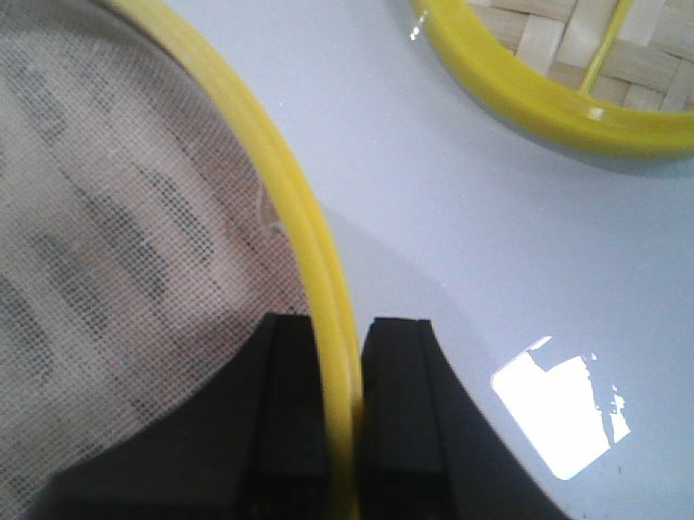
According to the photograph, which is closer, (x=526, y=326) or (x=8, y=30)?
(x=8, y=30)

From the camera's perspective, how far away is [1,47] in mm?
155

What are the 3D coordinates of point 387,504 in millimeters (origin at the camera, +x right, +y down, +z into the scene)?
(5, 37, 74)

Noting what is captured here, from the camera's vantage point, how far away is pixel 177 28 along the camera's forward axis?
0.105 metres

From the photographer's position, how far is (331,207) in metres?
0.223

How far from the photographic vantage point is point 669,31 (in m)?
0.215

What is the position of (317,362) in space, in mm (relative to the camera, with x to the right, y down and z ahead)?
(-6, 23, 98)

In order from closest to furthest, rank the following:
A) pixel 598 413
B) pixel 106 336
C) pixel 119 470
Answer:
pixel 119 470 < pixel 106 336 < pixel 598 413

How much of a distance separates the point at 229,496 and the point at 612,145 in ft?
0.718

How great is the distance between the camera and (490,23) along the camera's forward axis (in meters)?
0.217

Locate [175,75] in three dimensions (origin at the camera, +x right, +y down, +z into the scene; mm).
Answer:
(-48, -44, 148)

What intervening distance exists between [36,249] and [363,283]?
117mm

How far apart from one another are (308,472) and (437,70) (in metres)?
0.199

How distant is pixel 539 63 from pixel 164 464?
0.209 meters

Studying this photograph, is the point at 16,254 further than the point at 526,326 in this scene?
No

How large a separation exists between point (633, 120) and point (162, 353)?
7.87 inches

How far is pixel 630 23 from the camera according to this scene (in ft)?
0.700

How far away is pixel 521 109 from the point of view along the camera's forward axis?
0.225 meters

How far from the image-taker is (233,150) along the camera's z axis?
14.9cm

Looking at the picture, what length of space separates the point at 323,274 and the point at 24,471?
111 millimetres

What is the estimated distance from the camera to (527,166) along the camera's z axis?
9.07 inches

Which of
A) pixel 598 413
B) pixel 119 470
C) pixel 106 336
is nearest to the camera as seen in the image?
pixel 119 470

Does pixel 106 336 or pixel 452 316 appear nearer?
pixel 106 336
